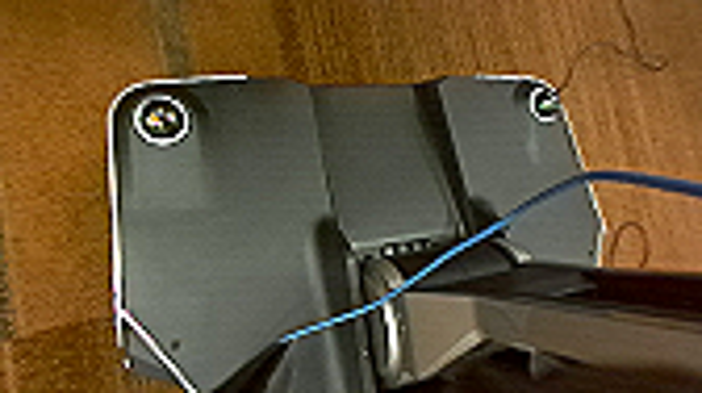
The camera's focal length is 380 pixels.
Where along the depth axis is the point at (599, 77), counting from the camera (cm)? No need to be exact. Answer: 105
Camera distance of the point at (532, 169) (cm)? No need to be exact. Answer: 55
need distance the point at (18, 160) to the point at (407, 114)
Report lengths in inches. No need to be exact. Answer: 23
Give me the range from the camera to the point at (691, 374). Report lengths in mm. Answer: 151
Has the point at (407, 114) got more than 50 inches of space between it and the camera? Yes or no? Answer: No
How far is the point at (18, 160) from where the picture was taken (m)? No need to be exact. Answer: 0.58
